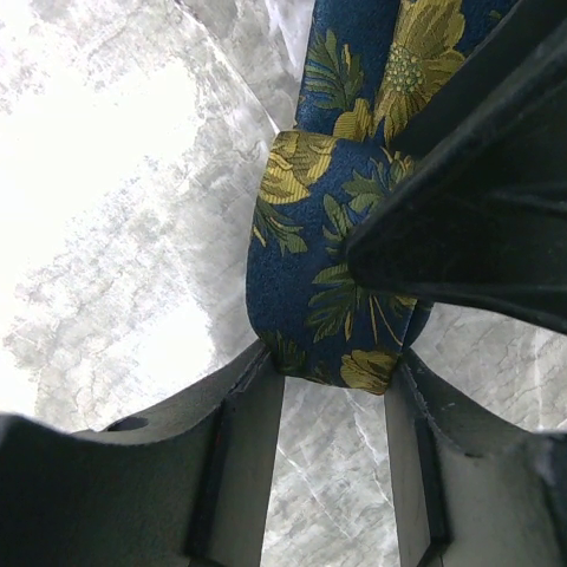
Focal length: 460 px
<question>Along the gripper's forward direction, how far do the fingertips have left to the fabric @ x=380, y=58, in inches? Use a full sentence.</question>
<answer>Along the gripper's pointing direction, the fabric @ x=380, y=58 lies ahead of the fingertips by 1.7 in.</answer>
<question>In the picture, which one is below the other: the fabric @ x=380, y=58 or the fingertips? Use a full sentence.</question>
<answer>In the picture, the fingertips are below the fabric @ x=380, y=58.</answer>
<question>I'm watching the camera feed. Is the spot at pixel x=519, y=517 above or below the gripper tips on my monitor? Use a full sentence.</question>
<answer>In the 2D image, the spot at pixel x=519, y=517 is below the gripper tips.</answer>
